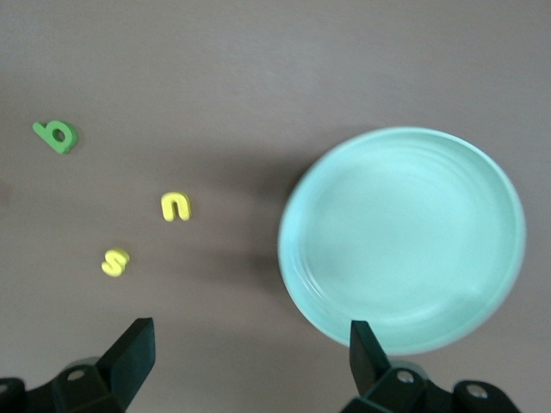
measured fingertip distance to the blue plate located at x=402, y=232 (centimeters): 18.2
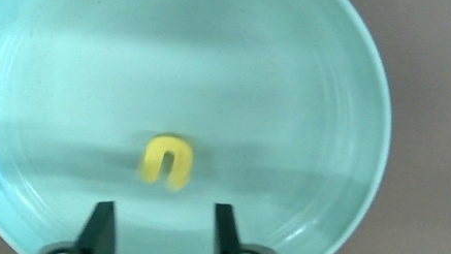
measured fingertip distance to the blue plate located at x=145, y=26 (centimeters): 9.0
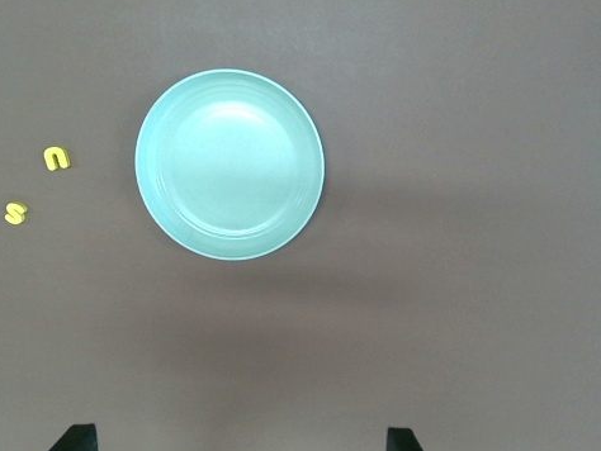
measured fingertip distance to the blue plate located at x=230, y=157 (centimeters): 40.8
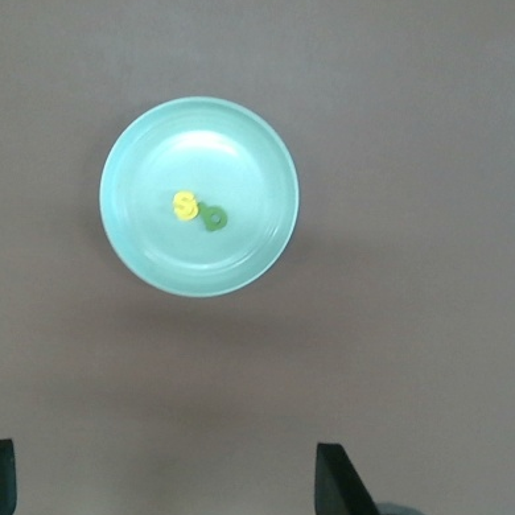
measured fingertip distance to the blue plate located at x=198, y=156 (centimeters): 39.8
